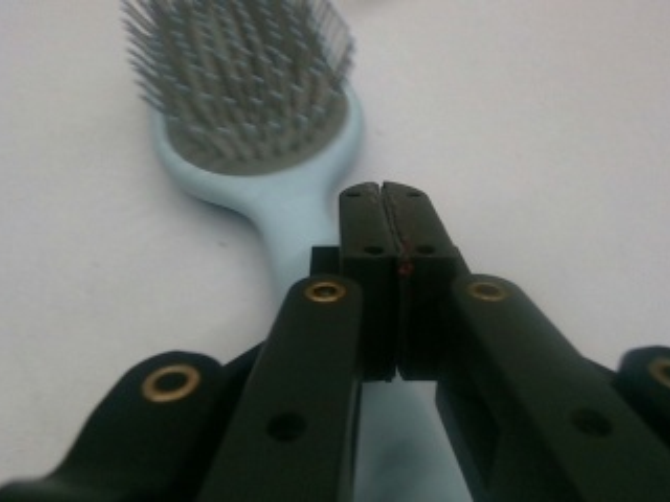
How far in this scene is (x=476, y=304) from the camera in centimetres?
7.5

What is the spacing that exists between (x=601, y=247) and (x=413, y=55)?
11.7 centimetres

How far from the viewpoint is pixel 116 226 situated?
15.5 cm

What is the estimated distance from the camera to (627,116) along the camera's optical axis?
0.176m

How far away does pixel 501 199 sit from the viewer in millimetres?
155

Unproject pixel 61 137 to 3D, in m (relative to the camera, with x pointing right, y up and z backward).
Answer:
(-0.106, 0.044, -0.181)

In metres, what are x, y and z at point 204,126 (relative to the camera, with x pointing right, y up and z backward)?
(-0.040, 0.038, -0.142)

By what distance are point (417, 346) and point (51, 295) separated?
11.6 cm

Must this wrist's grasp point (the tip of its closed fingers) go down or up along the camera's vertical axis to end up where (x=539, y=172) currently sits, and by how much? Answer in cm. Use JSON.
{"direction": "up", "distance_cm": 2.4}

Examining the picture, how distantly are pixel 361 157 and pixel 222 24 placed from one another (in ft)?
0.206

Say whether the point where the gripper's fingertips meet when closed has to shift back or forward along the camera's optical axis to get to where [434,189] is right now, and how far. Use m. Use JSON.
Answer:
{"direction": "forward", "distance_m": 0.051}

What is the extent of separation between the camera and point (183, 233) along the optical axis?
0.501 ft

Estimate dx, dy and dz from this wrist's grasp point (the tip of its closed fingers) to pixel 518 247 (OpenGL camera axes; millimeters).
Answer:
(49, -3, -37)

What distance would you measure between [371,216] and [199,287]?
0.216 ft

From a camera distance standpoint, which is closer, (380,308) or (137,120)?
(380,308)

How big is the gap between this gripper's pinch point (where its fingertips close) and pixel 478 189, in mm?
67

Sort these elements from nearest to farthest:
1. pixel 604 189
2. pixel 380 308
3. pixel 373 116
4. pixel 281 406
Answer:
pixel 281 406, pixel 380 308, pixel 604 189, pixel 373 116

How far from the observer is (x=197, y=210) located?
158 millimetres

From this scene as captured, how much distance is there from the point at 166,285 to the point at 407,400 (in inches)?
3.19

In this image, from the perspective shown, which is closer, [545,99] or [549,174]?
[549,174]

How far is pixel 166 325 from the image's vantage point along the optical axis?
13.4cm

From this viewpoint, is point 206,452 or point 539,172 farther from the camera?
point 539,172

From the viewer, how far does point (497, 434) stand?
0.065 metres

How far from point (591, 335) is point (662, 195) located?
6.6cm

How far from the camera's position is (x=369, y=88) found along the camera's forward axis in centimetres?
19.0

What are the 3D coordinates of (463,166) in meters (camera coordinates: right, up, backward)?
(0.047, 0.031, -0.164)

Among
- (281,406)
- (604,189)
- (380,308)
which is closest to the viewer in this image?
(281,406)
